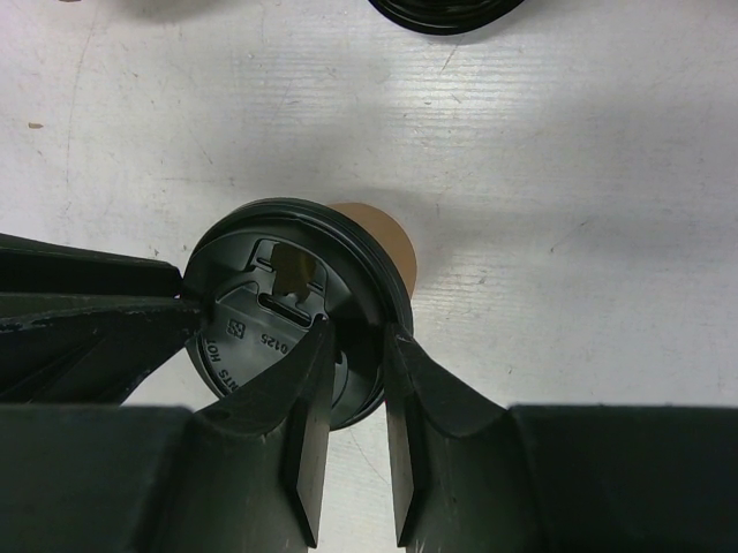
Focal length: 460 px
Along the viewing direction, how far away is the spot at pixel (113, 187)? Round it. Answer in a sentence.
It's roughly 29 centimetres from the lens.
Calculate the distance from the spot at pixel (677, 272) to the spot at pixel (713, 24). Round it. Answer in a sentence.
That's roughly 10 centimetres.
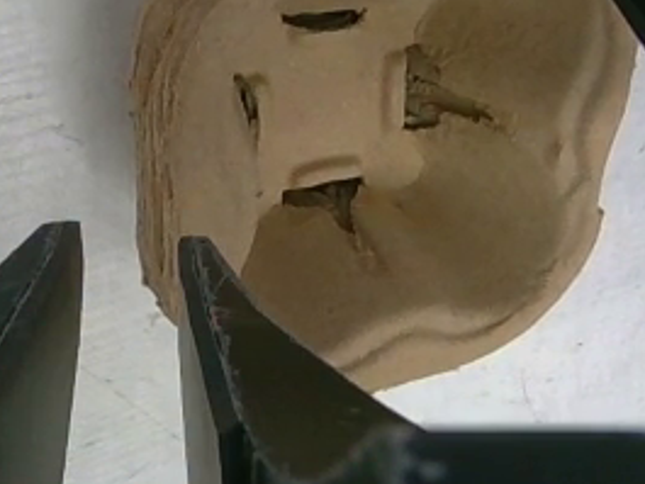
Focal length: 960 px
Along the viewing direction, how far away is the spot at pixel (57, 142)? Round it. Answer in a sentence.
It's roughly 24 centimetres from the lens.
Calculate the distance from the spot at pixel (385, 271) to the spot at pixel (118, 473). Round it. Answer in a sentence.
That's roughly 12 centimetres.
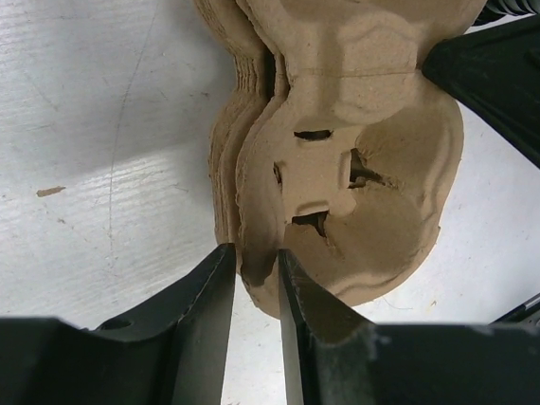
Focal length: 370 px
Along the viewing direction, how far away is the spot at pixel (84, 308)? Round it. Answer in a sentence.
It's roughly 21 centimetres from the lens.
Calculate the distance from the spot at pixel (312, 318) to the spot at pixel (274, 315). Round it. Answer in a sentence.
That's roughly 9 centimetres.
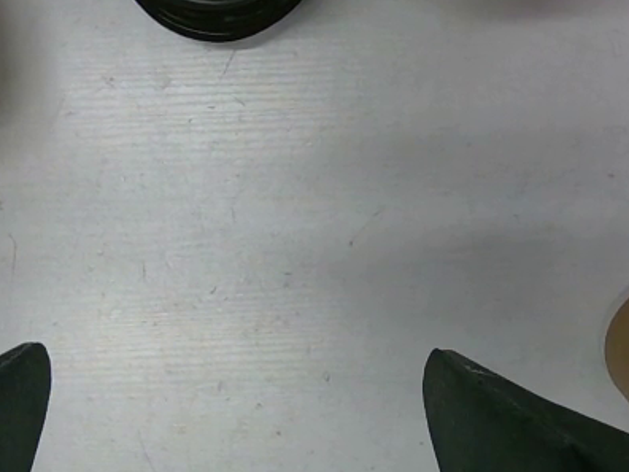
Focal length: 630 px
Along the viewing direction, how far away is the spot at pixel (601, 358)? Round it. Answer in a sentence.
It's roughly 31 centimetres from the lens.
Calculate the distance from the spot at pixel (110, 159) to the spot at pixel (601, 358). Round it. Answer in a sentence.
That's roughly 25 centimetres.
